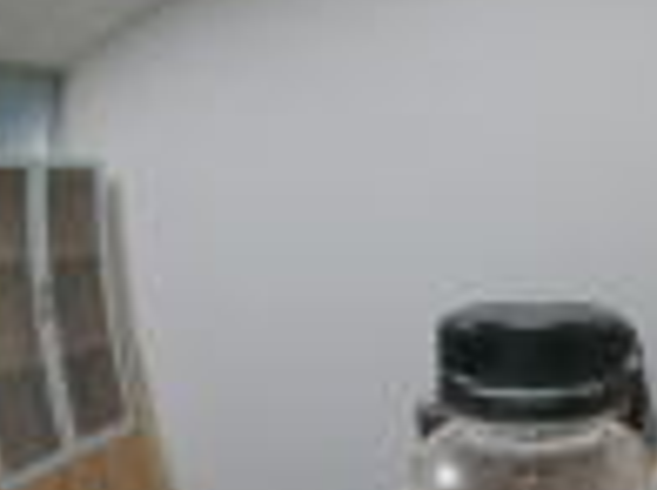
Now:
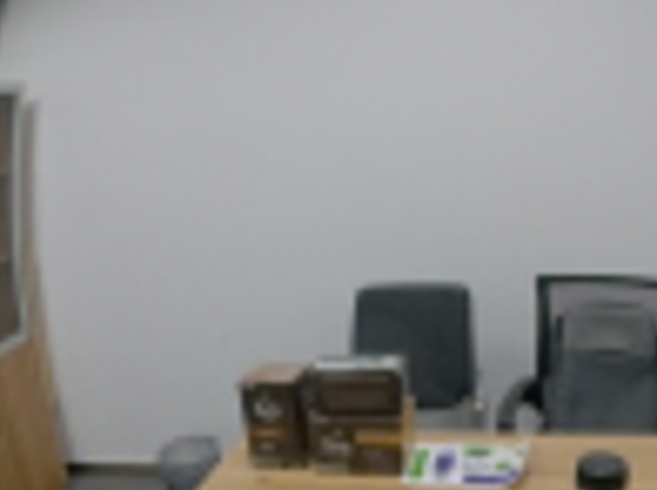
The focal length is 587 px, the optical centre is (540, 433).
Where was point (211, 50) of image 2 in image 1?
[306, 109]
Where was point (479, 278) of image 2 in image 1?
[638, 321]
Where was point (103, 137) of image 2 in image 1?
[199, 211]
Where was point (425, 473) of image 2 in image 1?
out of view
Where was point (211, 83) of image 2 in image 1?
[312, 143]
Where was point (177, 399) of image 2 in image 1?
[311, 486]
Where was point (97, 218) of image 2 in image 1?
[201, 296]
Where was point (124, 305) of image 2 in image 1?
[242, 388]
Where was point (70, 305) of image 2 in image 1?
[180, 392]
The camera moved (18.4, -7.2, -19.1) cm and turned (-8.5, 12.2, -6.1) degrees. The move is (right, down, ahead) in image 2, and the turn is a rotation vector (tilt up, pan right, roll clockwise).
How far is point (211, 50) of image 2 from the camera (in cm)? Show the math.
In image 1: (306, 109)
Lens distortion: too large to triangulate
Depth ≈ 149.9 cm
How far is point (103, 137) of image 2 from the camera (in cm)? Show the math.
In image 1: (199, 211)
Lens distortion: too large to triangulate
Depth ≈ 156.2 cm
